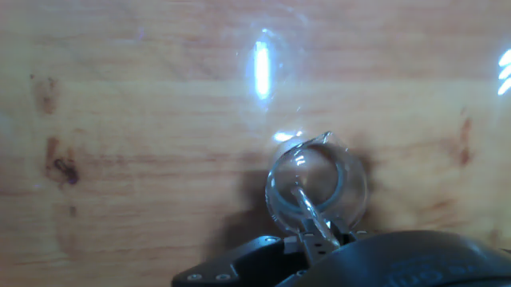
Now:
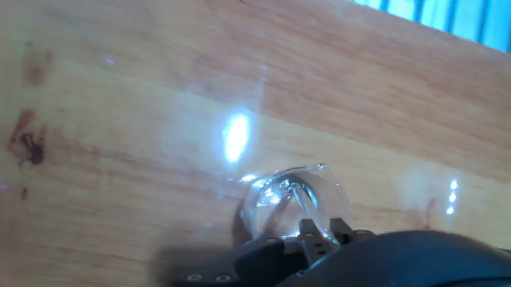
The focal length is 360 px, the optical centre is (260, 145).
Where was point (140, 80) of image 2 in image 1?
[139, 81]
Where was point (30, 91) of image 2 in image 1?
[47, 120]
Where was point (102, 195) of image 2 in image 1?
[139, 197]
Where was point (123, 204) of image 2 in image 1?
[159, 200]
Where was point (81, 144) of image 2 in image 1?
[106, 156]
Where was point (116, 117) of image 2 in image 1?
[129, 123]
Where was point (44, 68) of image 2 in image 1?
[52, 96]
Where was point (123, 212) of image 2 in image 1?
[161, 207]
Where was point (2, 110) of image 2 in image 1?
[30, 144]
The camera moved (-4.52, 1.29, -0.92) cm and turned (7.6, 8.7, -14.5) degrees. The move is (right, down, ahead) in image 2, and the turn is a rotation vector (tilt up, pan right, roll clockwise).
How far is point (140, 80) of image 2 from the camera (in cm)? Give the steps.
In image 1: (139, 81)
Lens distortion: small
Corrected for the turn = (139, 81) rotated by (-7.6, -8.7, 14.5) degrees = (93, 90)
Disparity in x = 93 − 140 = -47 px
Pixels from centre = 93 − 260 = -167 px
Depth = (focal length × move right − pixels from centre × move ahead) / disparity = (360 × (-4.52) − (-167) × (-0.92)) / (-47) = (-1627.2 − 153.64) / (-47) = -1780.84 / (-47) = 37.9 cm
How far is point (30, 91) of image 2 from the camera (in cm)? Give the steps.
In image 1: (47, 120)
Lens distortion: small
Corrected for the turn = (47, 120) rotated by (-7.6, -8.7, 14.5) degrees = (-22, 102)
Disparity in x = -22 − 30 = -52 px
Pixels from centre = -22 − 260 = -282 px
Depth = (focal length × move right − pixels from centre × move ahead) / disparity = (360 × (-4.52) − (-282) × (-0.92)) / (-52) = (-1627.2 − 259.44) / (-52) = -1886.64 / (-52) = 36.3 cm
